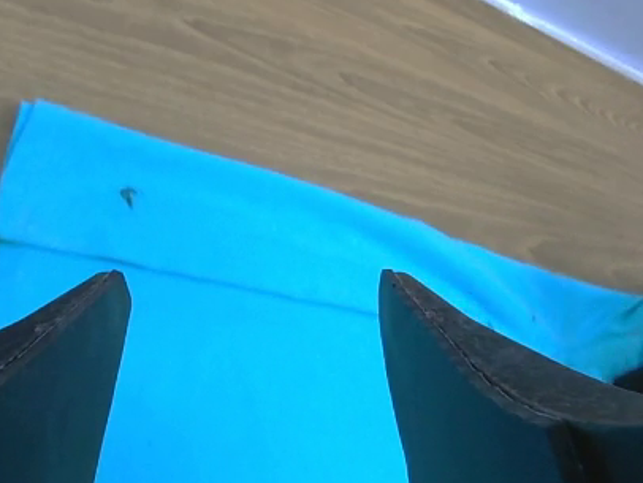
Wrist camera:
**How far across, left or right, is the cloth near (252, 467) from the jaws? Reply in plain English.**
Looks like 0.8 centimeters left.

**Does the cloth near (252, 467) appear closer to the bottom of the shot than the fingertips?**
Yes.

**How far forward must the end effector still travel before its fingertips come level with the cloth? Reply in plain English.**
Roughly 2.7 centimeters ahead of the tips.

